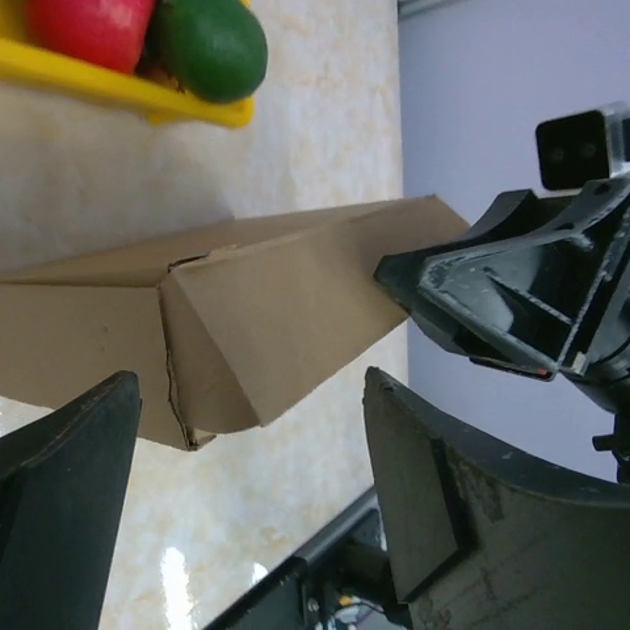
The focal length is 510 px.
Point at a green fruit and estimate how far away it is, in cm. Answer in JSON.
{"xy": [210, 42], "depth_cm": 29.9}
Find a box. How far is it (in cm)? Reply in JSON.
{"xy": [234, 315], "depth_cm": 17.8}
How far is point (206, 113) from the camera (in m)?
0.355
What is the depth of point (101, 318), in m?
0.198
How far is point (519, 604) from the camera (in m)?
0.065
